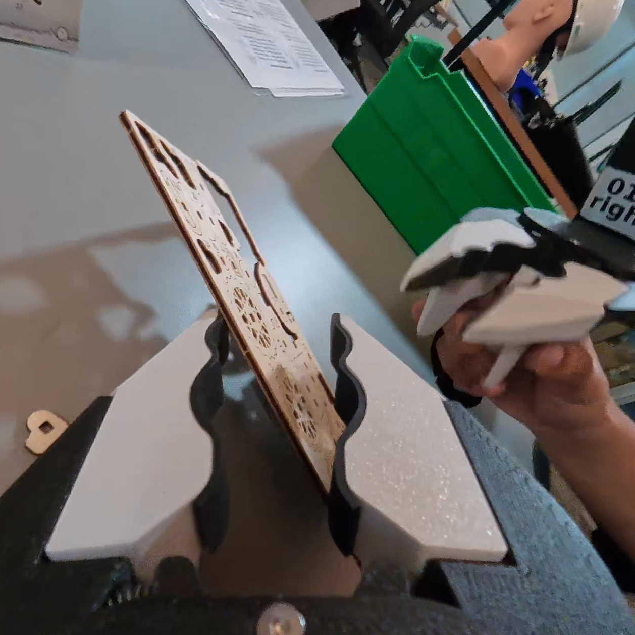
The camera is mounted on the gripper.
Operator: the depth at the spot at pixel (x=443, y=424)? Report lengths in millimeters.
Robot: 87 mm.
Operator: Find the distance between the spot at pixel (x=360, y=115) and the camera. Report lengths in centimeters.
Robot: 38.3 cm.
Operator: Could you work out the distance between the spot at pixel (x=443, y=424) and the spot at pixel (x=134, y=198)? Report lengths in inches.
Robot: 6.8 in.
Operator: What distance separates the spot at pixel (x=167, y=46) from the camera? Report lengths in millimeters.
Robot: 283 mm.
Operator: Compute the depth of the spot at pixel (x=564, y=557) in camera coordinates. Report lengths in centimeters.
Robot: 6.2 cm.
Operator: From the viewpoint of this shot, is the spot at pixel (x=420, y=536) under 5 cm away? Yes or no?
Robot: No.
